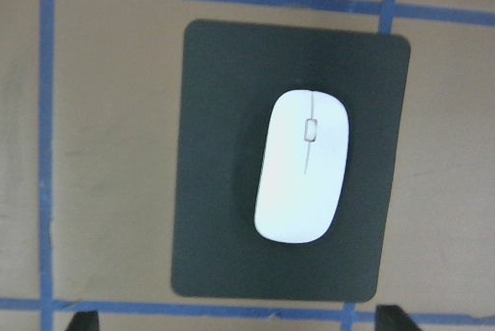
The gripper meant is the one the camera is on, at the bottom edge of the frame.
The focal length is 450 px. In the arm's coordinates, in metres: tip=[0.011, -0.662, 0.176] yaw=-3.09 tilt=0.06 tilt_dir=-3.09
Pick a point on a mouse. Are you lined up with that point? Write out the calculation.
Mouse: at (306, 151)
Spot straight below the gripper: (202, 206)
Offset right in the image: about 0.070 m
Offset up in the image: about 0.041 m
Image right, in the arm's axes = (cos(yaw), sin(yaw)) = (cos(-3.09), sin(-3.09)) = (-0.999, -0.052)
Image up, in the arm's axes = (-sin(yaw), cos(yaw)) = (0.052, -0.999)
Move = offset right * image right + offset up * image up = 0.070 * (-0.999, -0.052) + 0.041 * (0.052, -0.999) = (-0.068, -0.045) m
Goal = tip + move = (0.011, -0.662) + (-0.068, -0.045) = (-0.057, -0.707) m
Length of the move = sqrt((-0.068)^2 + (-0.045)^2) = 0.082 m
Lined up (within 0.02 m)? 0.082 >= 0.02, so no
